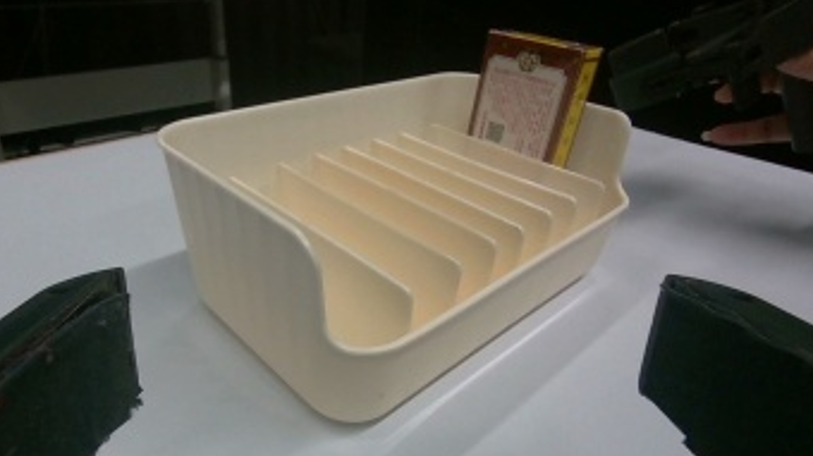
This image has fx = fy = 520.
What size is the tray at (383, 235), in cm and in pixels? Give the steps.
Actual size ~ 22.9 cm
Edge pixels: (197, 284), (625, 207)
Apparent size = sqrt((625 - 197)**2 + (284 - 207)**2) = 435 px
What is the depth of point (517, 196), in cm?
26.0
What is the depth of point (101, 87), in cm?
167.2
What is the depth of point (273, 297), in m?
0.201
